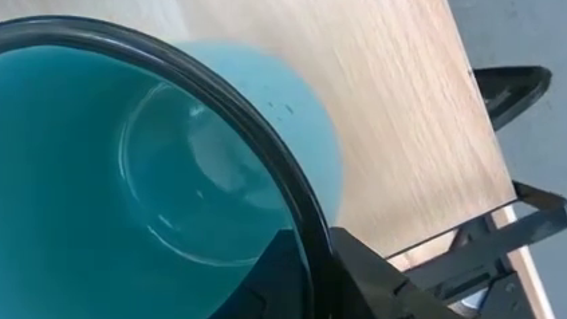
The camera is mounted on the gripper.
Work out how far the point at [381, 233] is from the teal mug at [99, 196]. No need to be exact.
5 in.
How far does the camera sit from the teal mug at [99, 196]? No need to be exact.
6 in.
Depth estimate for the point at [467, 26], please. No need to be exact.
44 in.
